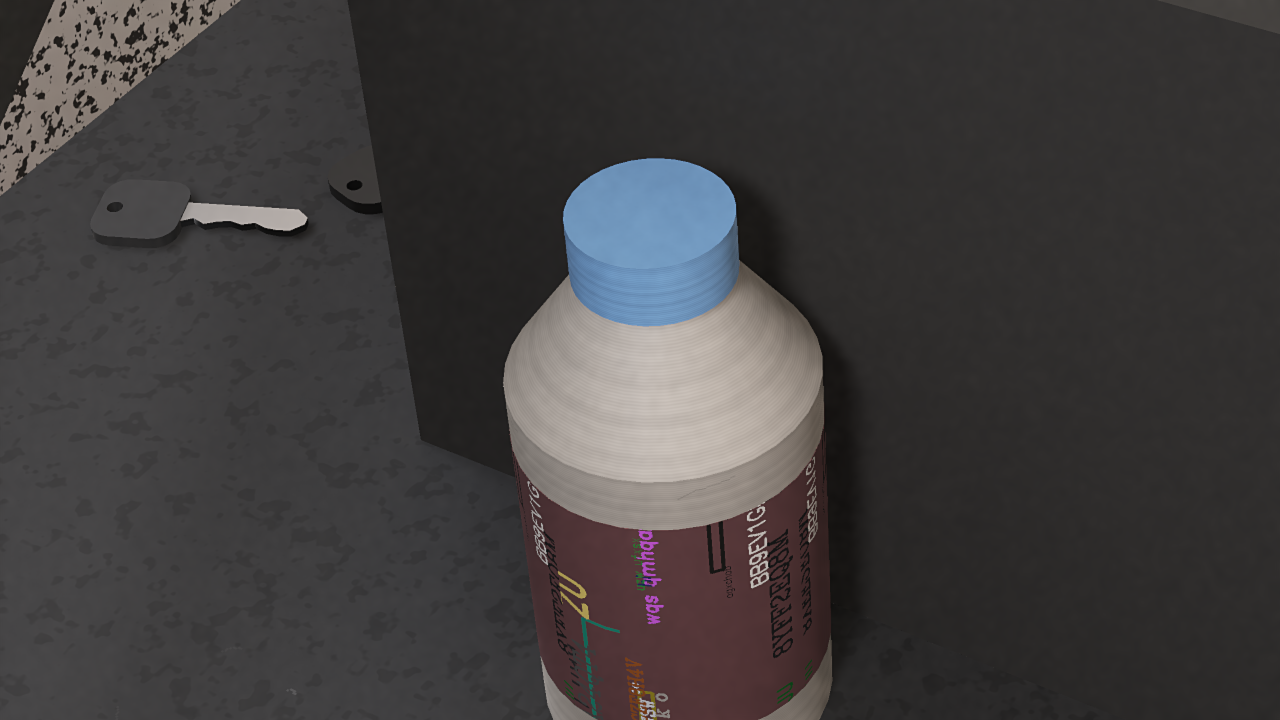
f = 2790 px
Which lies at the greater depth: the key at pixel column 174, row 210 or the bottle at pixel column 671, row 465?
Answer: The key.
How far is the spot at pixel column 673, row 514 from where the picture was taken?
Answer: Roughly 49.1 cm.
Estimate how far from the lens the spot at pixel column 307, row 543 is.
Answer: Roughly 59.8 cm.
From where the camera sits, does the spot at pixel column 448, row 398 lie nearer than the spot at pixel column 766, row 449?
Answer: No.
Quick one: the spot at pixel column 1115, row 31 nearer the lens than the spot at pixel column 1258, row 689?
Answer: Yes.
Tell me the distance from the viewpoint to the spot at pixel column 641, row 591.
Answer: Roughly 50.5 cm.
